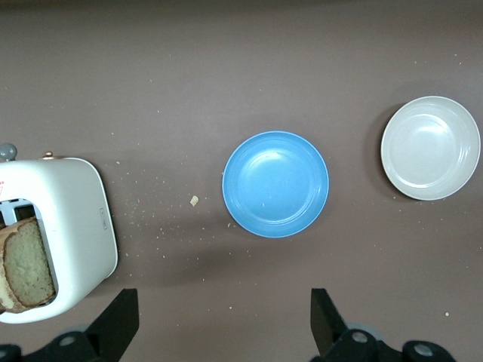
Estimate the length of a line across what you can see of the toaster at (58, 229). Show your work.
Physical span ≈ 22.9 cm
Edges: (58, 157), (58, 314)
Span in pixels = 314 - 157 = 157 px
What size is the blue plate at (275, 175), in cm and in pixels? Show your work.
Physical span ≈ 19.7 cm
Edges: (275, 131), (275, 237)
Span in pixels = 237 - 131 = 106 px
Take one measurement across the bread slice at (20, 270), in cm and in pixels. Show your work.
Physical span ≈ 10.2 cm
Edges: (9, 226), (30, 308)
Span in pixels = √((30 - 9)² + (308 - 226)²) = 85 px
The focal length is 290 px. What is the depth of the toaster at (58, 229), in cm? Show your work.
Distance = focal length · physical span / span in pixels = 290 · 22.9 / 157 = 42.3 cm
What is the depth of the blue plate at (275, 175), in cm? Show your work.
Distance = focal length · physical span / span in pixels = 290 · 19.7 / 106 = 53.9 cm
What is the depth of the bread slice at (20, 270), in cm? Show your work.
Distance = focal length · physical span / span in pixels = 290 · 10.2 / 85 = 34.8 cm
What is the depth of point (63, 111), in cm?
52.6
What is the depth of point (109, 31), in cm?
52.0
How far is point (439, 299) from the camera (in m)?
0.603
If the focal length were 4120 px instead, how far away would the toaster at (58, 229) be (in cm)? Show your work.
Distance = focal length · physical span / span in pixels = 4120 · 22.9 / 157 = 600.9 cm
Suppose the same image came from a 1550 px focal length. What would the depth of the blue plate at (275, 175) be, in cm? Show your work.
Distance = focal length · physical span / span in pixels = 1550 · 19.7 / 106 = 288.1 cm
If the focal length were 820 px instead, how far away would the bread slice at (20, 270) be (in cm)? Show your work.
Distance = focal length · physical span / span in pixels = 820 · 10.2 / 85 = 98.4 cm
